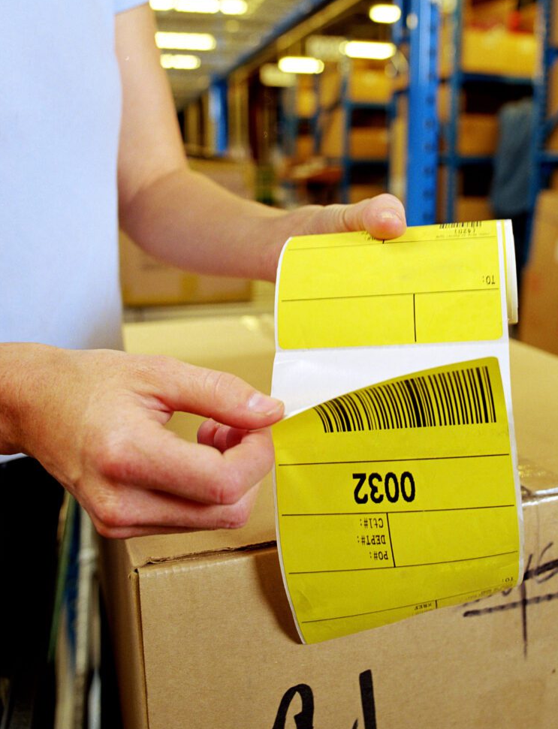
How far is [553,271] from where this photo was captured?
2.60m

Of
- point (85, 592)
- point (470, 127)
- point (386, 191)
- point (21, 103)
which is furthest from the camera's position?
point (386, 191)

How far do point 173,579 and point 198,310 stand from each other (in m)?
1.54

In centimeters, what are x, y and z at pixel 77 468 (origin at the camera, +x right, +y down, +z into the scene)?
(-11, 5, 34)

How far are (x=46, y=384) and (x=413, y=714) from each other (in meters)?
0.33

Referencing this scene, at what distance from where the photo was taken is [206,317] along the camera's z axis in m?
1.80

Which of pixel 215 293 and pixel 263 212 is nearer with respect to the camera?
pixel 263 212

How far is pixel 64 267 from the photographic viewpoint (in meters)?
0.60

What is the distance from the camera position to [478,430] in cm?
37

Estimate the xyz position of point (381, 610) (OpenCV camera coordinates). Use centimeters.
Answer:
(6, 15, 40)

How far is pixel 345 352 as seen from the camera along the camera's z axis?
0.40 metres

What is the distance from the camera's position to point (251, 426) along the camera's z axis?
354 millimetres

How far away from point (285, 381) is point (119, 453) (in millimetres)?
113

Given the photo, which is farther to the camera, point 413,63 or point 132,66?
point 413,63

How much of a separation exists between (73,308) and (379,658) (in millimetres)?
407

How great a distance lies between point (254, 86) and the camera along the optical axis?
13266 mm

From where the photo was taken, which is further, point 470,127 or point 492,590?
point 470,127

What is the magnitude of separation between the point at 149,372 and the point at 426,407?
0.51 ft

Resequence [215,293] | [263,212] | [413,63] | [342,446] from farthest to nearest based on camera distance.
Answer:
[413,63]
[215,293]
[263,212]
[342,446]

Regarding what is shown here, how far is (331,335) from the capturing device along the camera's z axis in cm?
40

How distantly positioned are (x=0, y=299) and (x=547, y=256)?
2473 mm

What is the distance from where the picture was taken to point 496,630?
0.46 meters

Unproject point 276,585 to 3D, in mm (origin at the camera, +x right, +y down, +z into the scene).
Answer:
(-1, 136, 405)
